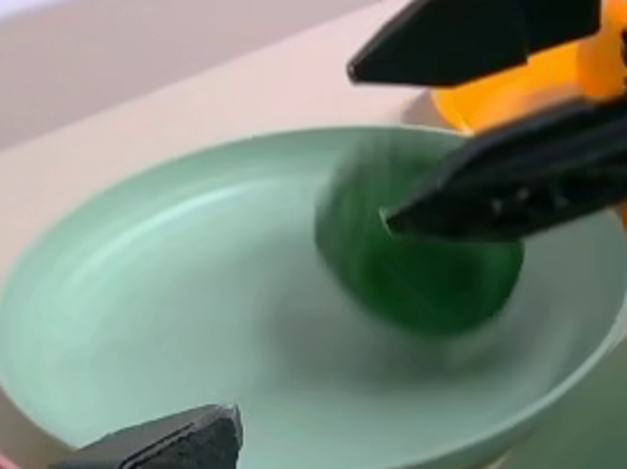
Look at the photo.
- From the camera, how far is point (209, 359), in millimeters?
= 300
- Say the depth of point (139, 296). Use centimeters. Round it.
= 34
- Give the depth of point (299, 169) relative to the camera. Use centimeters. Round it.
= 38
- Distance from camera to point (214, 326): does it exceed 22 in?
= no
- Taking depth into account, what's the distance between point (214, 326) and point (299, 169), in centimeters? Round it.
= 9
